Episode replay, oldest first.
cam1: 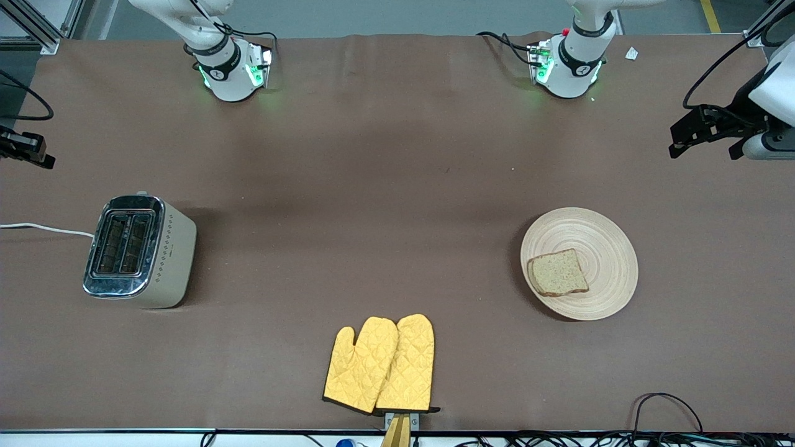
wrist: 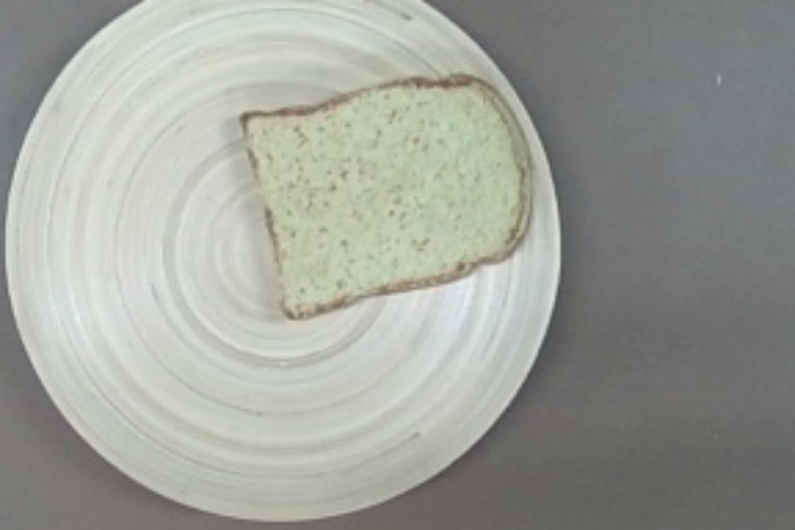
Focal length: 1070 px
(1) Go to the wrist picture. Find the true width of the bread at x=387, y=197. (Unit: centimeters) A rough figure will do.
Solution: About 14cm, judging by the image.
